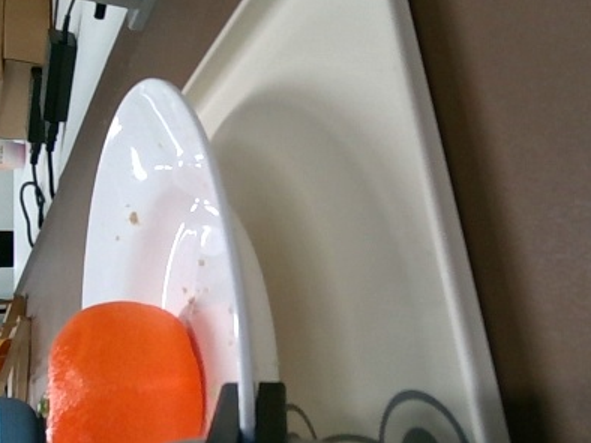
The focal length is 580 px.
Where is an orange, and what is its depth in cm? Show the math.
Position in the image: (123, 364)
Edge pixels: (48, 391), (201, 391)
Apparent size = 201 - 48 = 153 px
Physical size ≈ 5.6 cm
Distance from the camera = focal length × physical size / apparent size = 580 × 5.6 / 153 = 21.2 cm
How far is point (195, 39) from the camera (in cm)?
32.4
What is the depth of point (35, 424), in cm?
82.6
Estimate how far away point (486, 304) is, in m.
0.14
